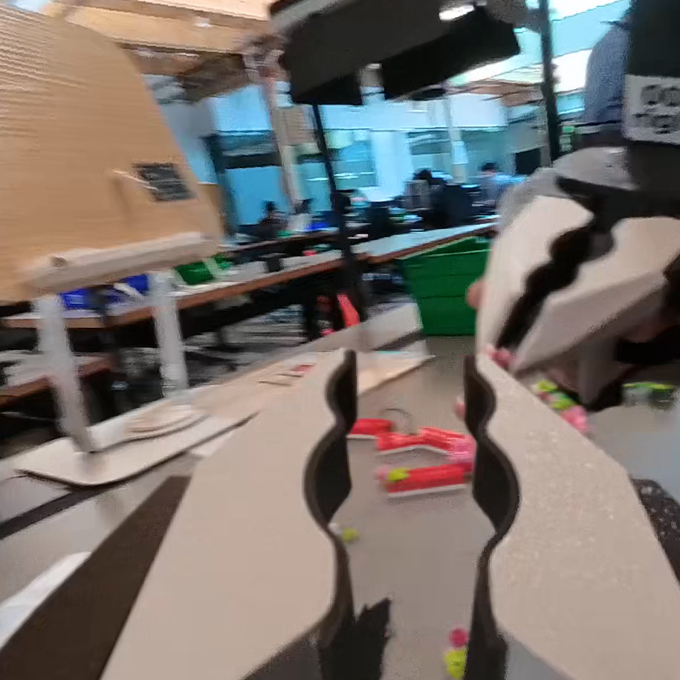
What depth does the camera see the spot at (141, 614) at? Approximately 7.2cm
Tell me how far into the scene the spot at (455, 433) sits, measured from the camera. Approximately 44.5cm
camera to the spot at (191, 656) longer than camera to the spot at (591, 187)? No
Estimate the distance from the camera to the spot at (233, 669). Approximately 6.4cm
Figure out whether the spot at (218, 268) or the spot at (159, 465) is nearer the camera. The spot at (159, 465)
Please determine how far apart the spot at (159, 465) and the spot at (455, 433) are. Approximately 24.5cm
